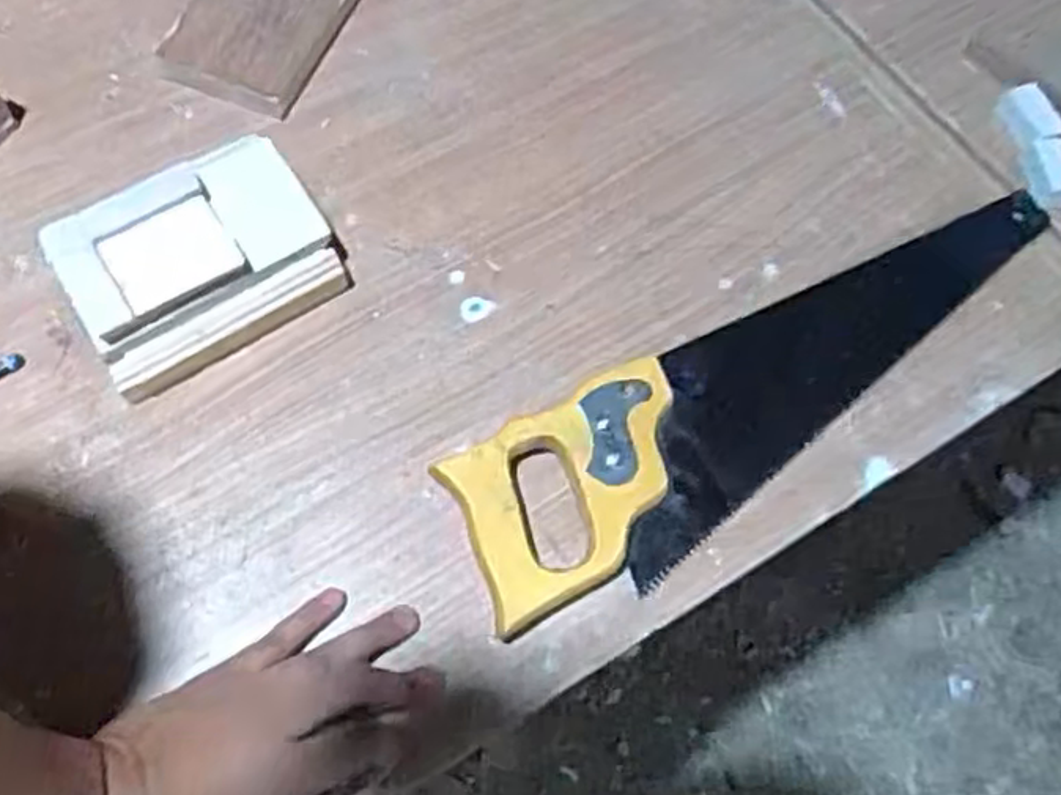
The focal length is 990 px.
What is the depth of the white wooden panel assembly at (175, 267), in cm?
56.4
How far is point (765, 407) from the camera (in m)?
0.520
